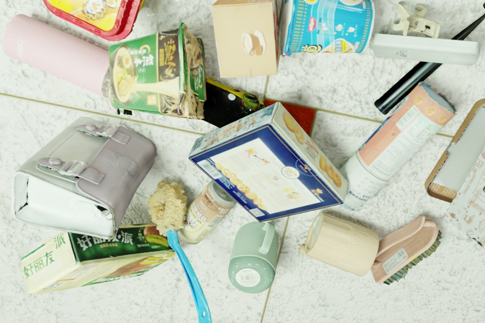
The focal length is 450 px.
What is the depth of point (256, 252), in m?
0.743
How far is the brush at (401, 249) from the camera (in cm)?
78.0
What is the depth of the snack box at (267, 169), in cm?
68.5
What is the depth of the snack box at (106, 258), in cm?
73.9
